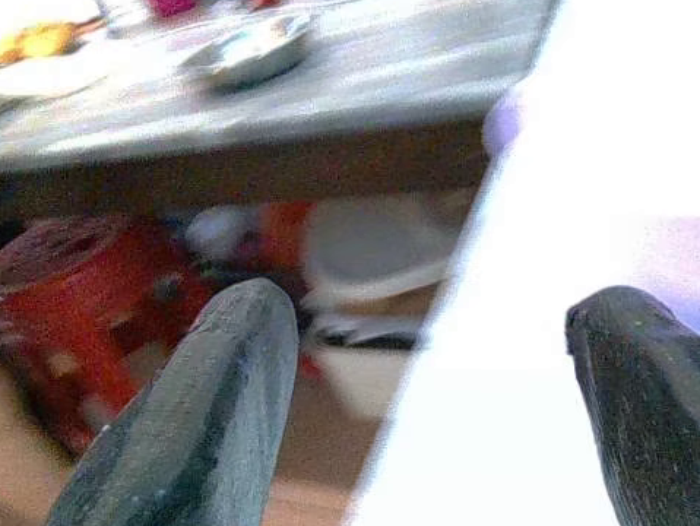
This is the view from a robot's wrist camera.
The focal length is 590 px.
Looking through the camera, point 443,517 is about 144 mm away.
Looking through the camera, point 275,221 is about 1161 mm away.
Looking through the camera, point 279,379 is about 93 mm away.
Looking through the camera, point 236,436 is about 68 mm away.
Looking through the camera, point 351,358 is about 924 mm away.
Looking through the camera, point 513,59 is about 402 mm away.
